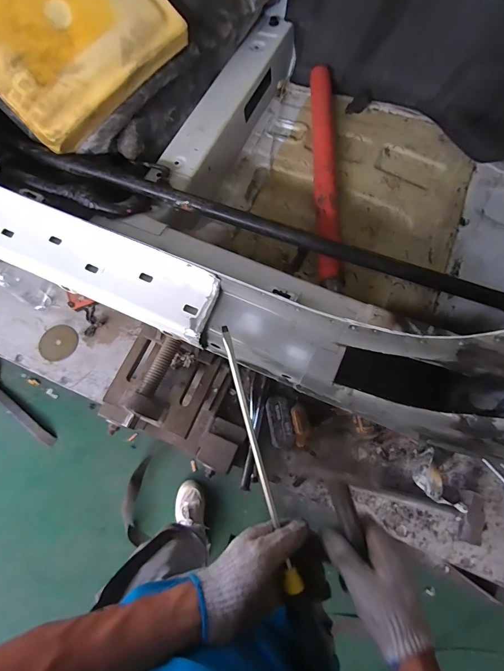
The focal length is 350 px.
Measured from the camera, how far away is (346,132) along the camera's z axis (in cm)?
71.7

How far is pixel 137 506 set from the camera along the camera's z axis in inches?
50.48

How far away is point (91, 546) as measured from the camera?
1.265 metres

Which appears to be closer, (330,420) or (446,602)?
(330,420)

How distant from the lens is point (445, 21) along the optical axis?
634mm

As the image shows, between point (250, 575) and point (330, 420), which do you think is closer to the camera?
point (250, 575)

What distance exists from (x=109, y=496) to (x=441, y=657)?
1290 mm

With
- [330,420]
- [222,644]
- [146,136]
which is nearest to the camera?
[222,644]

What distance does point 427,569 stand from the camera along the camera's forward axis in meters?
1.231

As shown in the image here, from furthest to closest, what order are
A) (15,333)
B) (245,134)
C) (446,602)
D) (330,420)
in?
(446,602) > (15,333) > (330,420) > (245,134)

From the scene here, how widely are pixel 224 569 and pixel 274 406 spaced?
463mm

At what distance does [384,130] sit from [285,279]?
0.479 meters

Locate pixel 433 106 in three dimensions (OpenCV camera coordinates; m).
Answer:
(0.368, -0.464, 0.709)

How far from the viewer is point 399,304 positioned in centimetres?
56.5

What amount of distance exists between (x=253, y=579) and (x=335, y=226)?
517mm

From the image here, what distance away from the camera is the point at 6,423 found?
1.445m

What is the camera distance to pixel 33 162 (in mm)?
531

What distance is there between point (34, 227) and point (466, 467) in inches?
39.53

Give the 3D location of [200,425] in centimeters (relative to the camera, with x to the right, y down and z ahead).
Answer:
(-12.5, 21.9, 84.1)

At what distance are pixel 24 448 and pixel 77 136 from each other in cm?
134.7

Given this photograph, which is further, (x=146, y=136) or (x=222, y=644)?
(x=146, y=136)

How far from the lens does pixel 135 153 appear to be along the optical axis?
59.2cm

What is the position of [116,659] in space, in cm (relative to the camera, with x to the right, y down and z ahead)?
(-11.9, 28.6, 30.3)
